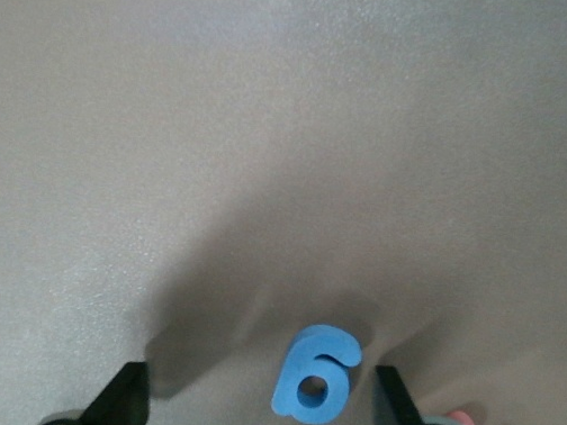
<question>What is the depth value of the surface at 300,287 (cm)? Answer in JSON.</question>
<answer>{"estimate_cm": 14.3}</answer>
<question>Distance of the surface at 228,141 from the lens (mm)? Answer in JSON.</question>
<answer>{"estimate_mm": 138}</answer>
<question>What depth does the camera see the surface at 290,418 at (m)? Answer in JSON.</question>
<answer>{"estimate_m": 0.149}</answer>
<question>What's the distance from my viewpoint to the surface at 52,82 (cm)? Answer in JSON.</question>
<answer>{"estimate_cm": 13.9}</answer>
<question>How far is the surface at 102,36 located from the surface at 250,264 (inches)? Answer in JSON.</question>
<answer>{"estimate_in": 3.3}</answer>
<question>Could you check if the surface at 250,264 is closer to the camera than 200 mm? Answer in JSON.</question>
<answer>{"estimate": true}</answer>
